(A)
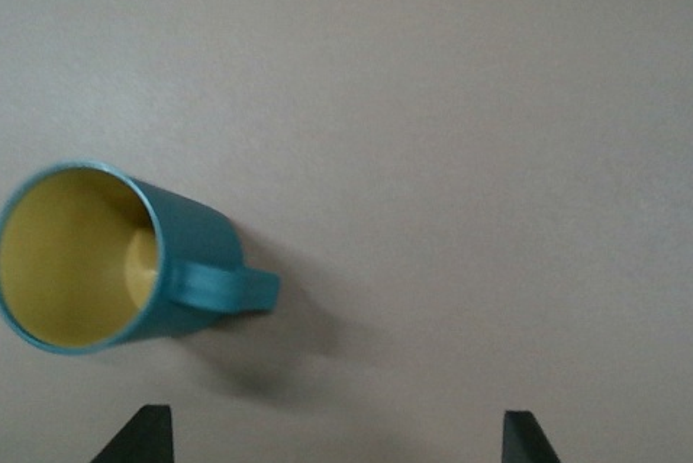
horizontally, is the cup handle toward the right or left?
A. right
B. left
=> B
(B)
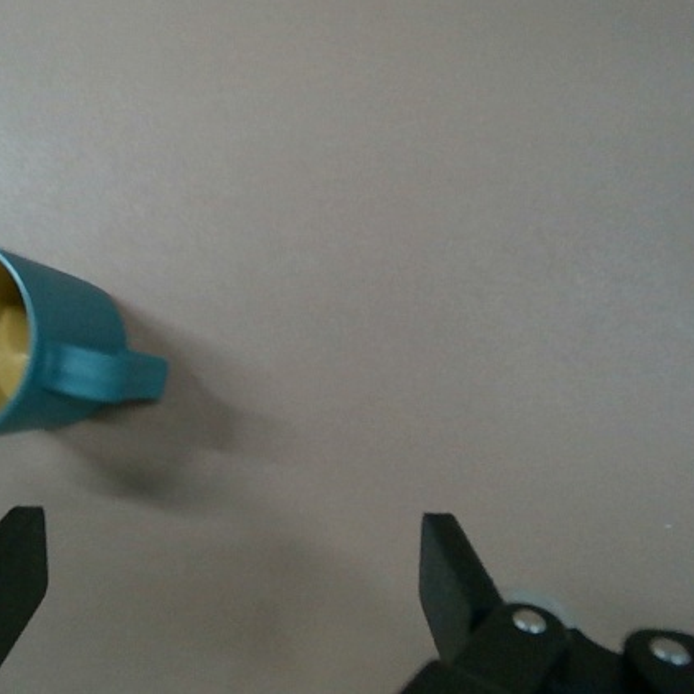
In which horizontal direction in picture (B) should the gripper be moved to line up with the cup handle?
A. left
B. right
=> A
